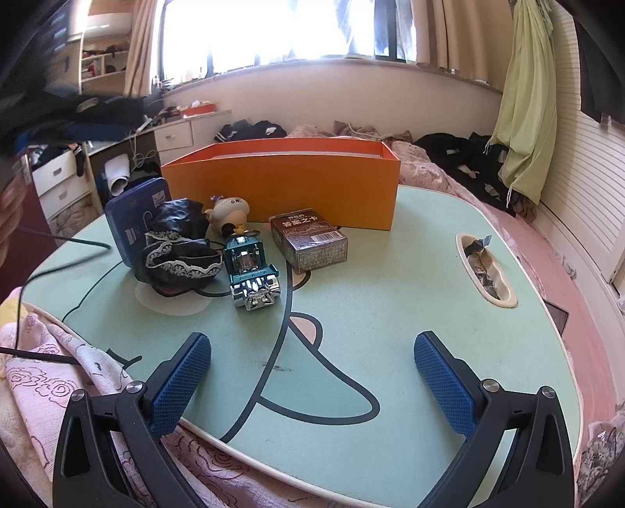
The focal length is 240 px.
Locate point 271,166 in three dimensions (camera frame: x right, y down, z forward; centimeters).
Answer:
(-3.5, -8.4, 19.0)

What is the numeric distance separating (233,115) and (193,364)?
1.79 m

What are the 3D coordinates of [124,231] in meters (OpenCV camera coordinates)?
(-0.148, -0.026, 0.146)

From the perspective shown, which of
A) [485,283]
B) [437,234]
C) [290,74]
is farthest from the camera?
[290,74]

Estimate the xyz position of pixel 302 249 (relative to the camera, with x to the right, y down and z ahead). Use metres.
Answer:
(-0.006, -0.010, 0.159)

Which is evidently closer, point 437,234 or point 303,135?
point 437,234

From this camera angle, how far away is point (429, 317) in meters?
0.13

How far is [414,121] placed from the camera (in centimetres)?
111.3

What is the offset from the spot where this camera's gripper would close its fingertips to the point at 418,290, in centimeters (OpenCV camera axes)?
(7.0, -1.9, 2.2)

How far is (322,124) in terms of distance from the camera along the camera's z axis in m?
1.30

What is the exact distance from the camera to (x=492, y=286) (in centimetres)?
15.8

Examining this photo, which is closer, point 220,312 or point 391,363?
point 391,363

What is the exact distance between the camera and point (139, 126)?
1.32 meters

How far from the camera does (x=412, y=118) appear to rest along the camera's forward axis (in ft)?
3.64

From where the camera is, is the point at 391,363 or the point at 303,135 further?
the point at 303,135

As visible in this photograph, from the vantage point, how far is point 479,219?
250 millimetres

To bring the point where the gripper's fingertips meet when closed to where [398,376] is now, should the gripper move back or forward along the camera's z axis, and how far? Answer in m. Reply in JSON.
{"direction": "back", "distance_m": 0.027}

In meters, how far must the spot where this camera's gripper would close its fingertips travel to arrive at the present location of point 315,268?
0.05

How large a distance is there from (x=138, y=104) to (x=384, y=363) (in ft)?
7.44

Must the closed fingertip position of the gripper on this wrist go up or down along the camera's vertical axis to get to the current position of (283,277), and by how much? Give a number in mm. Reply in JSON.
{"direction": "up", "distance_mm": 28}

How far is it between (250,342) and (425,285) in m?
0.12

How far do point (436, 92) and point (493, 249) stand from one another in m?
1.33

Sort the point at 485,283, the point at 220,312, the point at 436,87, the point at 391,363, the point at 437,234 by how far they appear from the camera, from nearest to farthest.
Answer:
the point at 391,363
the point at 220,312
the point at 485,283
the point at 437,234
the point at 436,87

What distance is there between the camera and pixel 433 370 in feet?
0.28

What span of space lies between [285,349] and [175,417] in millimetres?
65

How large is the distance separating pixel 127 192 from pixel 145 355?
0.429 feet

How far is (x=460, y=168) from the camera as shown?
98.5 centimetres
